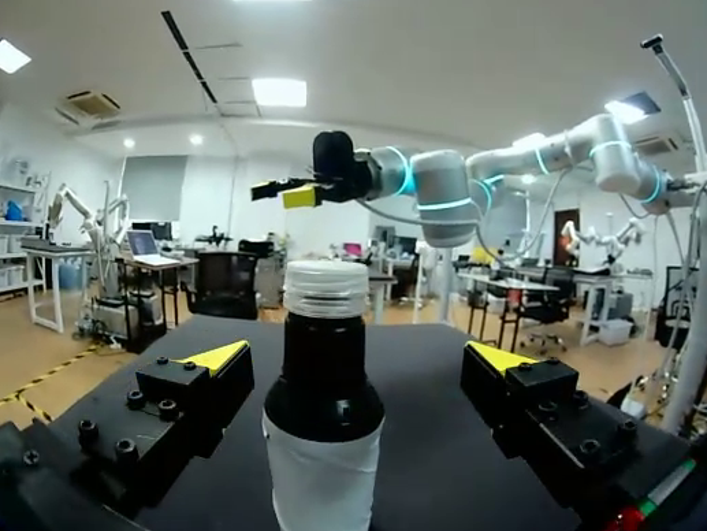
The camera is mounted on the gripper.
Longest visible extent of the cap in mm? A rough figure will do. About 36mm
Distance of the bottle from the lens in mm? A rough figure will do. About 105mm
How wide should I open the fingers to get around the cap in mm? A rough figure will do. About 24mm
